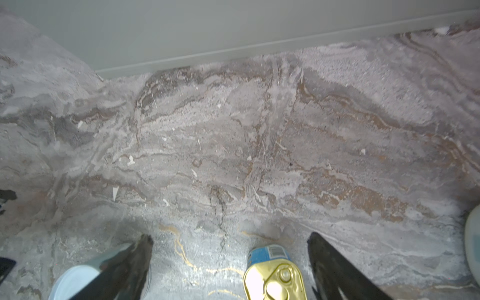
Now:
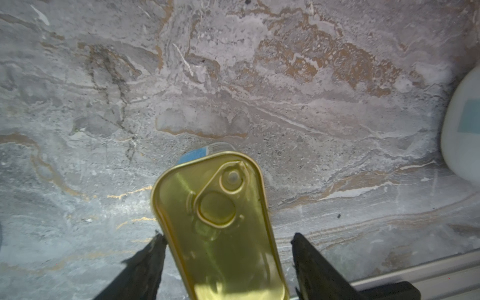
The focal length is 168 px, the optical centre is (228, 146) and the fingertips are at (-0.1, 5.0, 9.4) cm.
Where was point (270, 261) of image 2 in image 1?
out of view
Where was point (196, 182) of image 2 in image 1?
[265, 275]
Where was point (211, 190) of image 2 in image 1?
[273, 280]
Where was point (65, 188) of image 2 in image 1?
[186, 261]
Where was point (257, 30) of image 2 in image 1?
[297, 178]
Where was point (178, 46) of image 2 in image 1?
[253, 186]
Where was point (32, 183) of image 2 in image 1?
[171, 255]
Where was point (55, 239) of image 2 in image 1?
[174, 294]
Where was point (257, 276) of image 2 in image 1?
out of view
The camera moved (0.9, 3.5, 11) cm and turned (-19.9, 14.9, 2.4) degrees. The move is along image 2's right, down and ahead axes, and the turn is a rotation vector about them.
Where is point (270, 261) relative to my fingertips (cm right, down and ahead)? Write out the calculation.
Same point in image 1: out of view, so can't triangulate
Estimated depth ≈ 9.2 cm
Right of the camera ≈ 2.3 cm
Down from the camera ≈ 5.9 cm
Offset = (right, down, depth) - fingertips = (2.3, 5.9, 9.2) - (-0.1, 5.0, 9.4) = (2.4, 0.9, -0.2) cm
Between the fingers? maybe
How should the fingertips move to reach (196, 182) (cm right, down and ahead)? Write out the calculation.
Same point in image 1: (265, 275)
Lens distortion: small
With the camera's turn undone = (265, 275) rotated by (19.9, -14.9, -2.4) degrees = (221, 197)
Shift in x = 221 - 196 = 25 px
Pixels from centre = 221 - 228 = -7 px
Depth = (focal length * move right - pixels from centre * move ahead) / shift = (168 * 0.9 - (-7) * 11) / 25 = (151.2 - (-77)) / 25 = 228.2 / 25 = 9.1 cm
Right of the camera ≈ -1.7 cm
Down from the camera ≈ 1.8 cm
Offset = (right, down, depth) - fingertips = (-1.7, 1.8, 9.1) - (-0.1, 5.0, 9.4) = (-1.6, -3.2, -0.3) cm
Between the fingers? no
